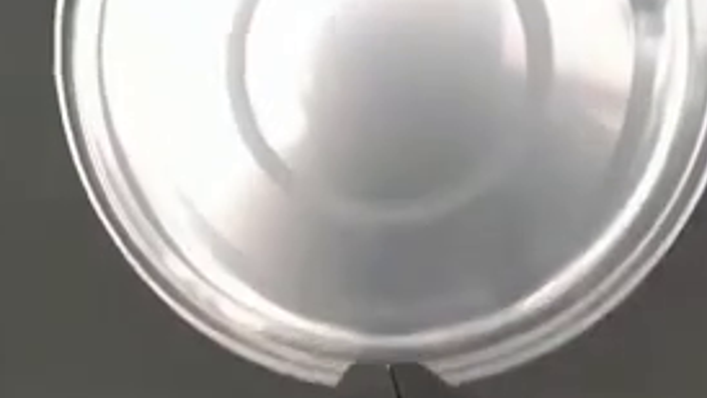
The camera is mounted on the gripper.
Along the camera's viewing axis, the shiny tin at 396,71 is 13.7 centimetres out.
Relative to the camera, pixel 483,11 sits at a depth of 13.6 centimetres.
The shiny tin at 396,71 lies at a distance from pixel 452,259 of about 3.3 centimetres.
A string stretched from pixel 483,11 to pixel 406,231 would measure 3.7 centimetres.
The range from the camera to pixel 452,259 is 14.3 centimetres.
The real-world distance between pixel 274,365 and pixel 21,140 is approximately 5.8 centimetres.
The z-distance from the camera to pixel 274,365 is 14.6 centimetres.
